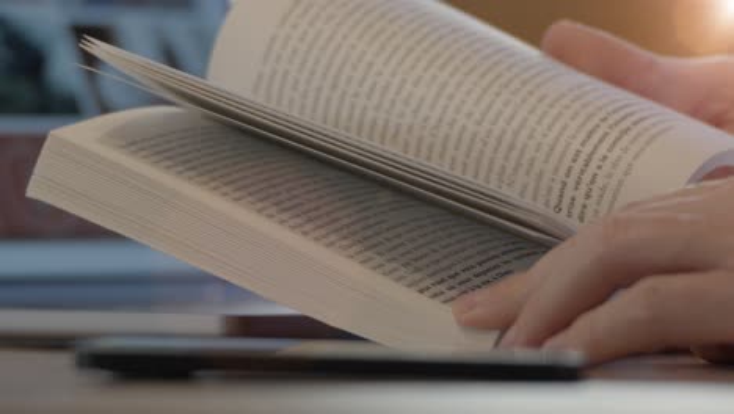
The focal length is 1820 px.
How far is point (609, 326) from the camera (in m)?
0.633
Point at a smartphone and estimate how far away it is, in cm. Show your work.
Pixel: (311, 361)
Edges: (76, 352), (579, 366)
Size in pixels = √((579 − 76)² + (366 − 352)²) = 503 px
True size ≈ 14.3 cm
Depth = focal length × true size / size in pixels = 1820 × 14.3 / 503 = 51.7 cm
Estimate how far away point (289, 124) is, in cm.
74.1
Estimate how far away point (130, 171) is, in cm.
74.5
